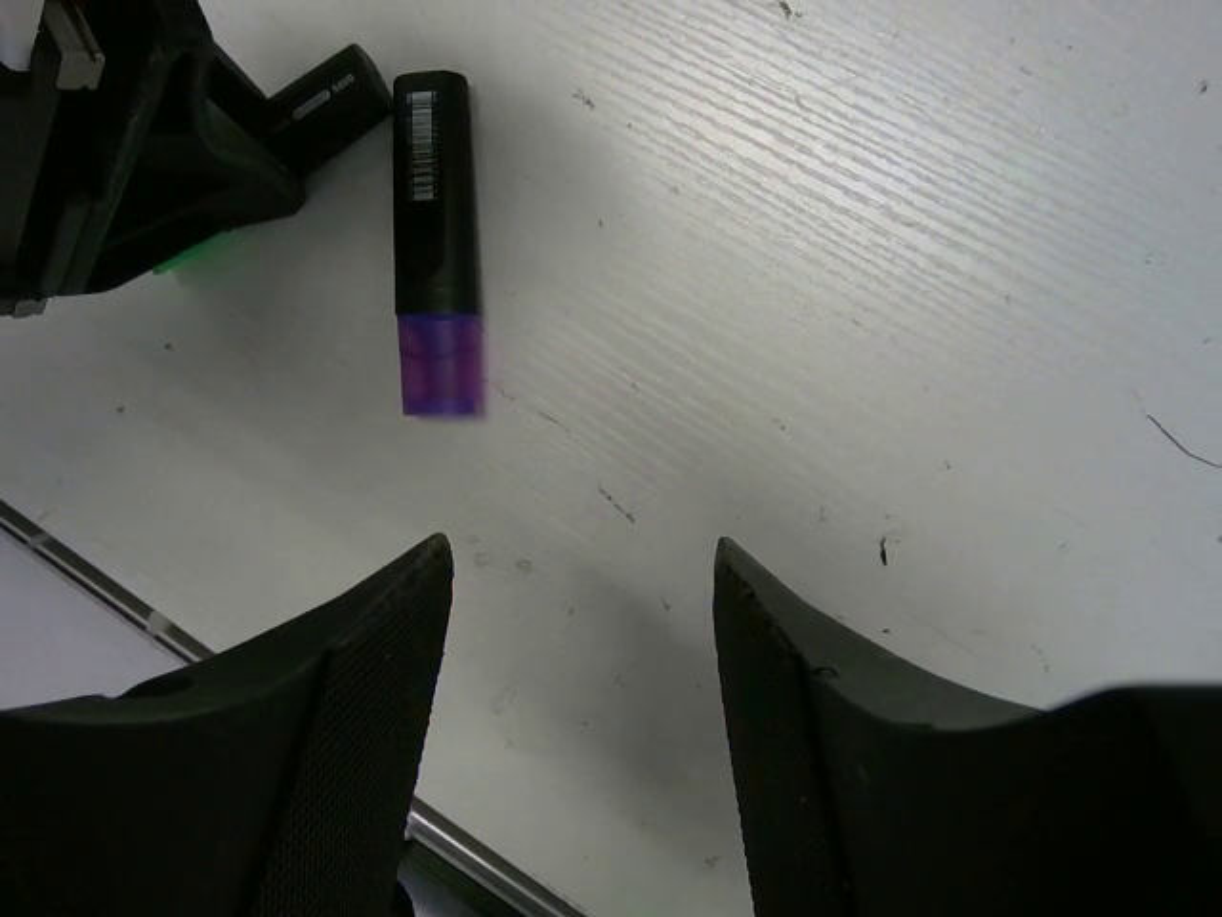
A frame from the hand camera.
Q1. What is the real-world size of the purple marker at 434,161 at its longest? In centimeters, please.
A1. around 10.4 cm

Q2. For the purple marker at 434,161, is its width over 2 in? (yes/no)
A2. No

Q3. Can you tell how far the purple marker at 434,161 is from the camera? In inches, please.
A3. Close to 8.9 in.

